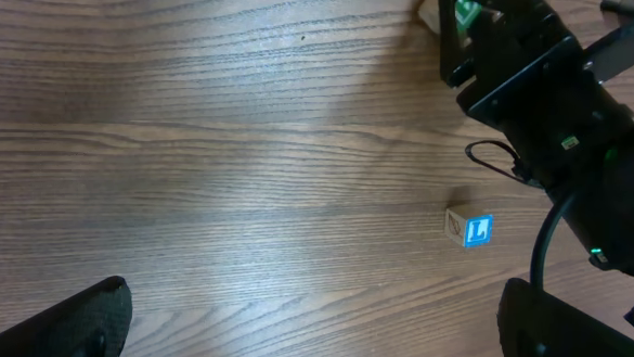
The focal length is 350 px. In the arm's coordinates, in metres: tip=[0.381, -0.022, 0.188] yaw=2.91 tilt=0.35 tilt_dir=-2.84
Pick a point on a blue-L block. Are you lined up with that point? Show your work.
Blue-L block: at (479, 225)
Where the gripper would land: (233, 149)
Offset right in the picture ≈ 0.221 m
Offset up in the picture ≈ -0.080 m
Picture right, in the arm's axes = (cos(yaw), sin(yaw)) = (cos(2.91), sin(2.91)) = (-0.973, 0.230)
Picture up, in the arm's axes = (-sin(yaw), cos(yaw)) = (-0.230, -0.973)
Move = offset right × picture right + offset up × picture up = 0.221 × (-0.973, 0.230) + (-0.080) × (-0.230, -0.973) = (-0.197, 0.129) m
New position = tip + move = (0.381, -0.022) + (-0.197, 0.129) = (0.184, 0.107) m
Distance to move = √((-0.197)² + 0.129²) = 0.235 m
Lined up (within 0.02 m)? 0.235 ≥ 0.02, so no
